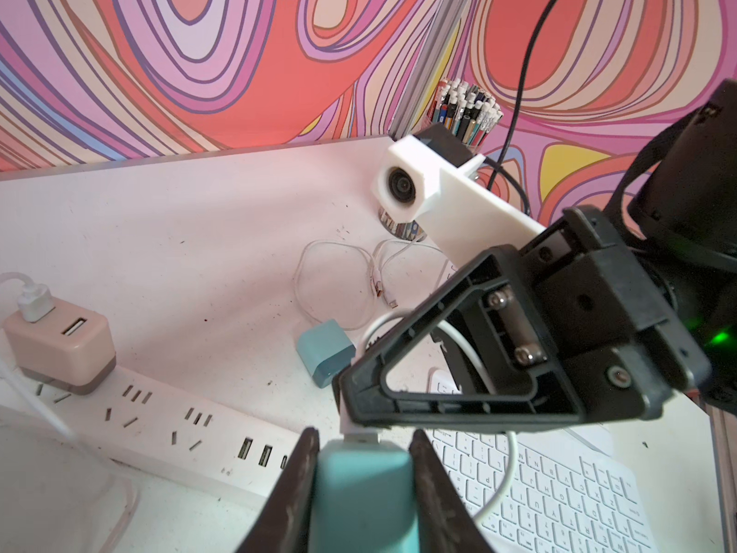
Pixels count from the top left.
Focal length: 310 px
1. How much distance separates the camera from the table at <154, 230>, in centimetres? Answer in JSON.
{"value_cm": 30.8}
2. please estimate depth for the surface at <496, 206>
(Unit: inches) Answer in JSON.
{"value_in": 5.9}
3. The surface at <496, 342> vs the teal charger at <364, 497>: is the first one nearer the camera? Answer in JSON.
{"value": false}
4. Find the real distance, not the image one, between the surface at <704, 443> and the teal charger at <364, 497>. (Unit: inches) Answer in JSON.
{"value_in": 23.7}
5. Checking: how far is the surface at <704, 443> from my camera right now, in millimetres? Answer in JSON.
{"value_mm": 430}
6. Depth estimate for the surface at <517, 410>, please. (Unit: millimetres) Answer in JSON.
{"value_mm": 112}
